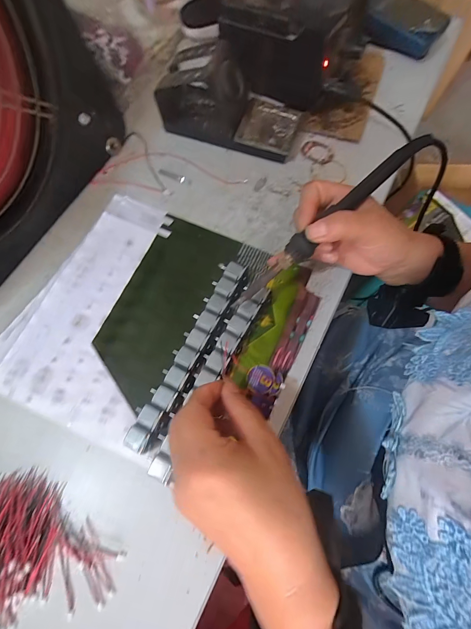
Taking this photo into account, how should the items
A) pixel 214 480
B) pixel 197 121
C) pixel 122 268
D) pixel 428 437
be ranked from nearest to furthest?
pixel 214 480
pixel 428 437
pixel 122 268
pixel 197 121

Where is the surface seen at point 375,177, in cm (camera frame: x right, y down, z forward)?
(11.6, -11.2, 24.9)

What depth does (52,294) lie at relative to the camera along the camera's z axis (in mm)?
309

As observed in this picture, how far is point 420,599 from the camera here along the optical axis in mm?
158

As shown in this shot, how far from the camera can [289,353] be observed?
0.945ft

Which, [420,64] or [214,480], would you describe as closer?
[214,480]

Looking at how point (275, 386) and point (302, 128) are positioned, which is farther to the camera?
point (302, 128)

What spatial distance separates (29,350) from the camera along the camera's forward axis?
11.39 inches

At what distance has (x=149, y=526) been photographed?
24.6cm

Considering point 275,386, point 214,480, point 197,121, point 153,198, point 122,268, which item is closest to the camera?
point 214,480

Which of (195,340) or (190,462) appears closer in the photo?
(190,462)

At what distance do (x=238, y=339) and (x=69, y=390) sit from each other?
16.4 cm

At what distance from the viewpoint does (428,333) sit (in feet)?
0.743

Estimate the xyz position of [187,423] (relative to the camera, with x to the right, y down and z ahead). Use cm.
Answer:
(-2.9, 6.6, 18.0)

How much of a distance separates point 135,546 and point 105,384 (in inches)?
5.41

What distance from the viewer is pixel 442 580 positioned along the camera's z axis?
0.512ft

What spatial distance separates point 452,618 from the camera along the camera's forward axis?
0.147m

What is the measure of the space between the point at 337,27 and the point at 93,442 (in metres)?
0.488

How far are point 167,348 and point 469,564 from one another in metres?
0.251

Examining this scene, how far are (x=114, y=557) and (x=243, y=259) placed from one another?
29.0 cm

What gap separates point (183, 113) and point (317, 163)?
180 mm

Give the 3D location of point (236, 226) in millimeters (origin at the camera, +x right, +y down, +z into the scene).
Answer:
(1, -98, 340)

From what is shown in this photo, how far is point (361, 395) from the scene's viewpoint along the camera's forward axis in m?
0.363
